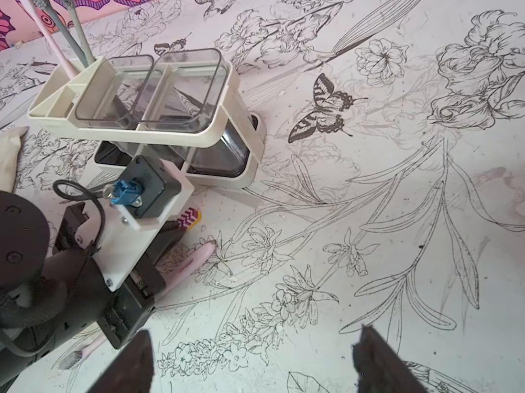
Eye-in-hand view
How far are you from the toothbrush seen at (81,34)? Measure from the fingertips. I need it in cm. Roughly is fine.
35
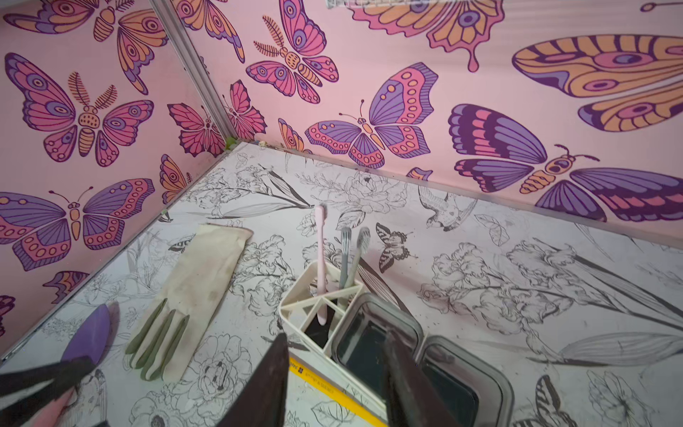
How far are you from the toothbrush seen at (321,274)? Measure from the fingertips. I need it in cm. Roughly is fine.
20
